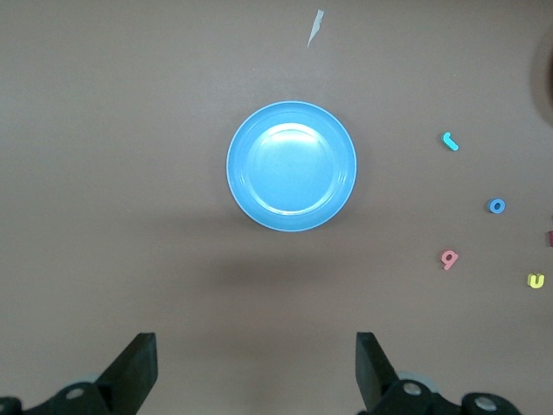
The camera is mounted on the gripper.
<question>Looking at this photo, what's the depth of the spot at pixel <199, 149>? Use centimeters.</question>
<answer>Around 53.3 centimeters.</answer>
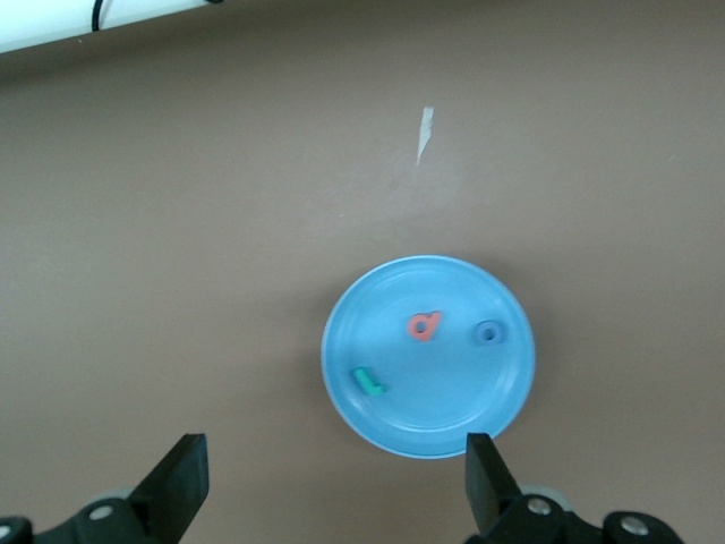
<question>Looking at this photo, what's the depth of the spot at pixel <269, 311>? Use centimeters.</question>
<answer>Around 44.9 centimeters.</answer>
